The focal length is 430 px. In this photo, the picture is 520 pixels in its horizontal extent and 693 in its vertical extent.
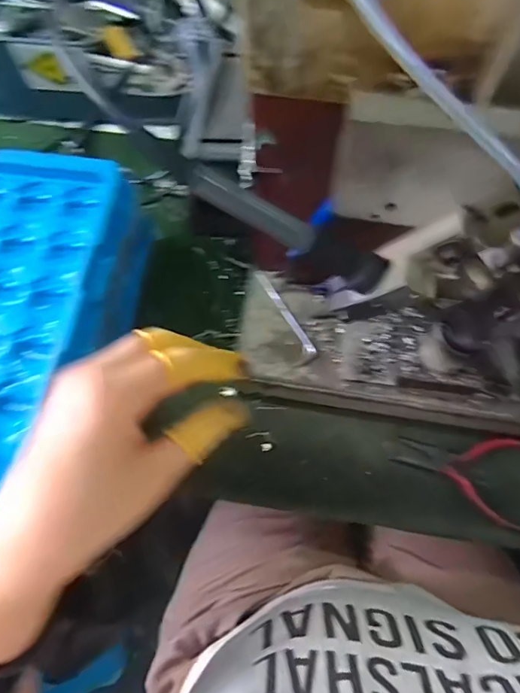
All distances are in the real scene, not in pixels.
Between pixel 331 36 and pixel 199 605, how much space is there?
1.676ft

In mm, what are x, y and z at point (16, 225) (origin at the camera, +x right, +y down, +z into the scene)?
(-190, -95, 341)

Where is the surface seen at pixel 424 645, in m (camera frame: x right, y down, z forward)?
(0.102, 0.184, 0.271)

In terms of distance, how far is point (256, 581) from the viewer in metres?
0.477

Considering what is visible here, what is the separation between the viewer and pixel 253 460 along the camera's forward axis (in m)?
0.368

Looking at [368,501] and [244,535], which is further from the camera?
[244,535]

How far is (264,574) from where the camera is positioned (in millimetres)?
483

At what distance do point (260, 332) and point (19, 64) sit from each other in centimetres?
36.9

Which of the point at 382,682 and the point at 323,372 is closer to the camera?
the point at 382,682

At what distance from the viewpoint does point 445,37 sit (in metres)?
0.184

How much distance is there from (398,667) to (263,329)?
0.780 feet

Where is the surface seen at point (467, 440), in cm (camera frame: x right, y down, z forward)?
(17.5, 7.9, 36.3)

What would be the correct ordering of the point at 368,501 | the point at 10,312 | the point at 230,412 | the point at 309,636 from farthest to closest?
1. the point at 368,501
2. the point at 10,312
3. the point at 309,636
4. the point at 230,412

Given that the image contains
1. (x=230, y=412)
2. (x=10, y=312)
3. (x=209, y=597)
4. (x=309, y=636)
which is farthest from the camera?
(x=209, y=597)

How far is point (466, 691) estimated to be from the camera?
9.66 inches

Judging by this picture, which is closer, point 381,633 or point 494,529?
point 381,633

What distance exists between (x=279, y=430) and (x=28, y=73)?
436mm

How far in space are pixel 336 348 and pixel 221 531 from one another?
308 mm

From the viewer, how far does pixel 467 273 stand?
220mm

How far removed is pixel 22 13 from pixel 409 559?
81.9 centimetres

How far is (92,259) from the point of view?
310 mm

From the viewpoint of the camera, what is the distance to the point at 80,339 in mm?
298

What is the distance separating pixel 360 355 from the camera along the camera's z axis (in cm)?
33.4
